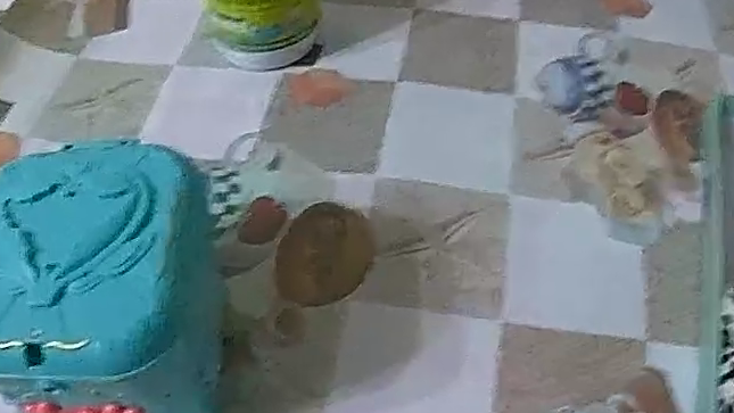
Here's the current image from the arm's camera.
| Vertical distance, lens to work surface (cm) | 24.3 |
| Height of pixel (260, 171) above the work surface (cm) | 0.0 |
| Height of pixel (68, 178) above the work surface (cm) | 8.8 |
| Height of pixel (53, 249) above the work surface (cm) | 8.9 |
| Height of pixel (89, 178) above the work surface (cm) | 8.9 |
